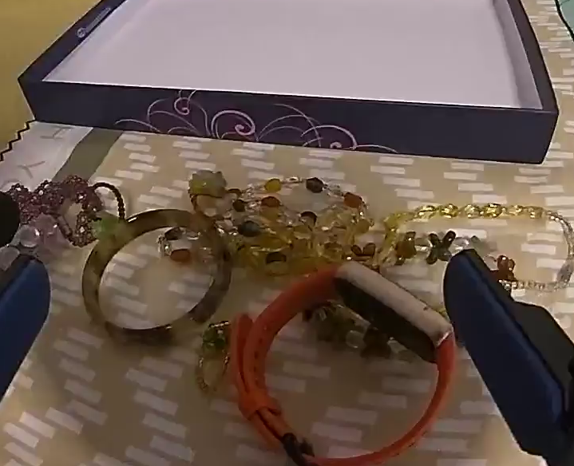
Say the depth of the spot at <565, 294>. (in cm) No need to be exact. 17 centimeters
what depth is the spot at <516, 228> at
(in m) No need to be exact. 0.19 meters
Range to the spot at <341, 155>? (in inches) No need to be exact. 9 inches
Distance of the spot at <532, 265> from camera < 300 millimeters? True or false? True
